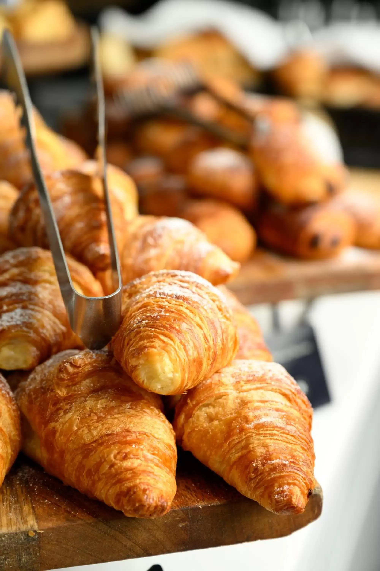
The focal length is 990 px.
(1) From this vantage point, how far off is the surface at x=97, y=235? Round it.
Solution: Roughly 68 centimetres
(2) Measure the straight-line distance from the croissant at x=99, y=432 to the metal tongs at x=170, y=103. Round it.
Solution: Roughly 80 centimetres
(3) Where along the depth axis is the metal tongs at x=170, y=103, counting from the camera? Round it.
Solution: Roughly 129 centimetres
(4) At what distance from the camera does the surface at x=156, y=481 appear? Round it.
Solution: Roughly 53 centimetres
(5) How far away from the viewer does the croissant at x=99, y=432 sit? Round it.
Solution: Roughly 55 centimetres
(6) I want the one farther from the camera, the surface at x=141, y=42 or the surface at x=217, y=237.
Solution: The surface at x=141, y=42
